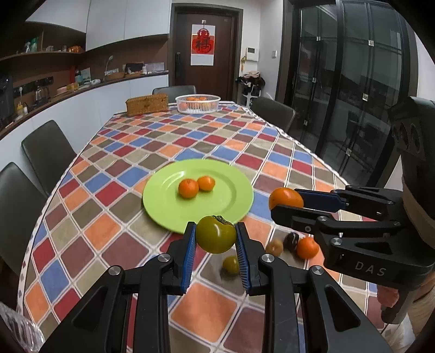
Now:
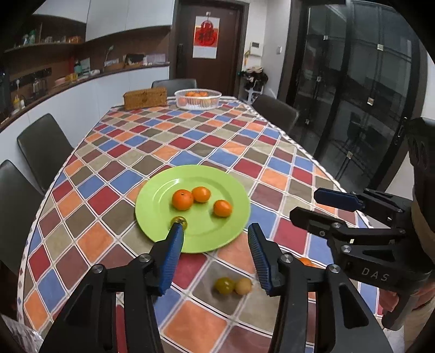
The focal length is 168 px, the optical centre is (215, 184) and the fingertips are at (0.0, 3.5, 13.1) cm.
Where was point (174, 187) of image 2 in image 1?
[180, 178]
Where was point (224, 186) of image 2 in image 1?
[228, 177]
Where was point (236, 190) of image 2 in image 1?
[239, 180]
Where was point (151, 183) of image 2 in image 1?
[157, 177]
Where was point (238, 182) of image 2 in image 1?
[240, 173]
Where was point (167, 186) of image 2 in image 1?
[173, 178]
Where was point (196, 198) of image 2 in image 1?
[202, 186]
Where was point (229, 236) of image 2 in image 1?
[234, 220]
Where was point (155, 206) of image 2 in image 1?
[162, 196]
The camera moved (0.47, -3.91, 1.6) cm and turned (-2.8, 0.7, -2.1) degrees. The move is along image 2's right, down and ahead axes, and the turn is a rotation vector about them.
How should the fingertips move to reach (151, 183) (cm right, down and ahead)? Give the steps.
Same point in image 1: (157, 177)
Lens distortion: too large to triangulate
Depth by eye ≈ 33.7 cm
Right of the camera ≈ -13.6 cm
Down from the camera ≈ -0.2 cm
From the fingertips = (right, down, depth) − fingertips = (-13.6, -0.2, 33.7) − (0.0, 3.5, 13.1) = (-13.6, -3.7, 20.6) cm
Between the fingers? no
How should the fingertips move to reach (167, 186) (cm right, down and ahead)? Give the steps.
Same point in image 1: (173, 178)
Lens distortion: small
Without the rotation = (173, 178) rotated by (2.8, -0.7, 2.1) degrees = (171, 168)
Disparity in y = 168 − 186 = -18 px
Pixels from centre = 168 − 184 = -16 px
Depth = (focal length × move down − pixels from centre × move ahead) ÷ disparity = (168 × (-3.91) − (-16) × 1.6) ÷ (-18) = (-656.88 − (-25.6)) ÷ (-18) = -631.28 ÷ (-18) = 35.1 cm
Right of the camera ≈ -10.4 cm
Down from the camera ≈ 0.5 cm
From the fingertips = (right, down, depth) − fingertips = (-10.4, 0.5, 35.1) − (0.0, 3.5, 13.1) = (-10.4, -3.0, 22.0) cm
Between the fingers? no
